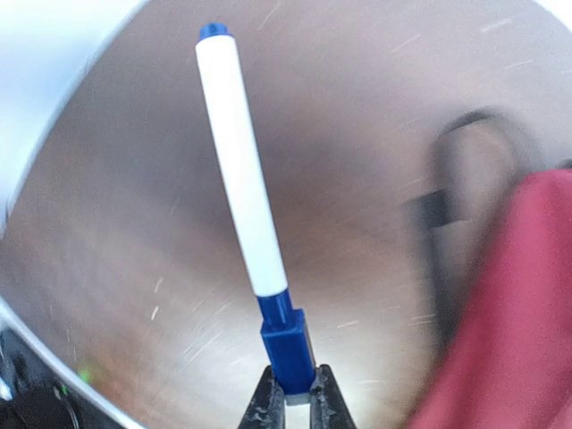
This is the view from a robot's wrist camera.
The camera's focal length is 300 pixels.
Is the counter at (376, 107) farther from the camera than the white marker at (241, 170)?
Answer: yep
How far off is the black strap at (447, 205) from the counter at (376, 107)?
Answer: Somewhere around 0.098m.
depth of the black strap at (447, 205)
Answer: 0.219m.
How far is pixel (523, 99) from me, looking through this camera?
Answer: That's 0.235m.
